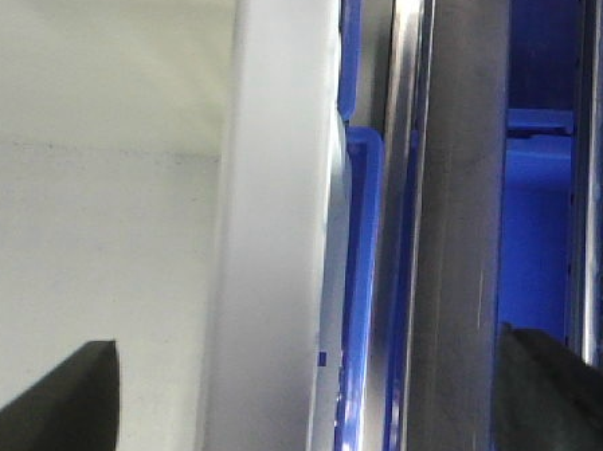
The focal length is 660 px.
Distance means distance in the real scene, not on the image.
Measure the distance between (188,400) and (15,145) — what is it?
153 mm

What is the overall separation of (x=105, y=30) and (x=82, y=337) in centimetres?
18.6

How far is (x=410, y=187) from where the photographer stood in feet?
1.005

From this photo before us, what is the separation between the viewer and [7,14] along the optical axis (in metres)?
0.194

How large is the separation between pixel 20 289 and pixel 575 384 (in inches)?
11.75

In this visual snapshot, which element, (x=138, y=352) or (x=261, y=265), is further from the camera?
(x=138, y=352)

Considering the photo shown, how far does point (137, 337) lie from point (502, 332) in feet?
0.774

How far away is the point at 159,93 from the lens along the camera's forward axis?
23.8cm

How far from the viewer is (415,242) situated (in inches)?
11.61

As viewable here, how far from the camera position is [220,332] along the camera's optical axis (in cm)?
10.6

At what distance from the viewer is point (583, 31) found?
0.356 meters

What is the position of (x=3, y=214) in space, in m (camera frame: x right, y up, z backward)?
(-0.151, 0.006, -0.344)

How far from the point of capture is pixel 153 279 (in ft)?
1.089

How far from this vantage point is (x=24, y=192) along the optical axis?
1.125 ft

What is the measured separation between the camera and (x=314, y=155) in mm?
105

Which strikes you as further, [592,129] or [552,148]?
[552,148]

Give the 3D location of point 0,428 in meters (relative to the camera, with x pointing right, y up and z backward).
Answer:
(-0.037, -0.025, -0.085)

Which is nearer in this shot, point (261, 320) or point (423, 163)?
point (261, 320)

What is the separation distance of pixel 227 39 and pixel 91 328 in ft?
0.649

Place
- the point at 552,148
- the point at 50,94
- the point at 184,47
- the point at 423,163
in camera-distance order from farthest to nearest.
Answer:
the point at 552,148 → the point at 423,163 → the point at 50,94 → the point at 184,47

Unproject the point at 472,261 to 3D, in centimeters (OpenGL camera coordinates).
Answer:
(7.5, -1.5, -29.2)

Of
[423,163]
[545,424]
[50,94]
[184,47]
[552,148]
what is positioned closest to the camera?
[545,424]

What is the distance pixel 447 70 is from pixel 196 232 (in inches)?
5.69
